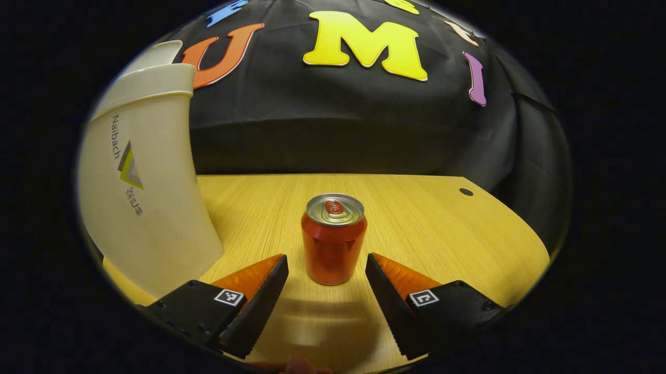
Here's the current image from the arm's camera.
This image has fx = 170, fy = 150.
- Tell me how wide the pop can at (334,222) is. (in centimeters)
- Maybe 5.2 centimeters.
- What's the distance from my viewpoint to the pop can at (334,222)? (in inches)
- Around 5.1 inches.
